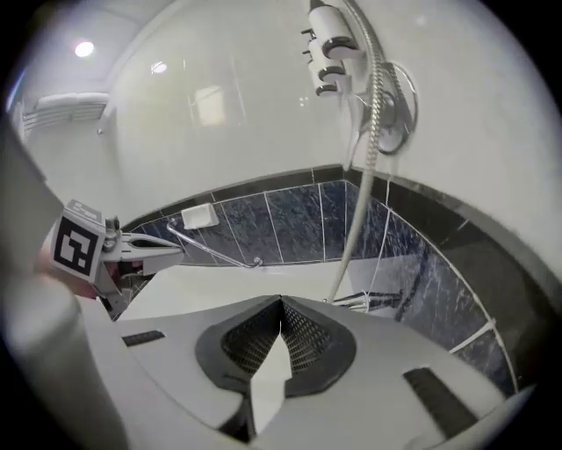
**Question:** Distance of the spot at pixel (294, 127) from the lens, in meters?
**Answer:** 0.412 meters

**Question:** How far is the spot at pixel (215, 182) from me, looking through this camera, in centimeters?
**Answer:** 55.6 centimeters

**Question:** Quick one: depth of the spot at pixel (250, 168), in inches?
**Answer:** 20.0 inches

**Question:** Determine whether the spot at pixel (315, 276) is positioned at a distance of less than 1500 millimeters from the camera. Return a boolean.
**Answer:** true

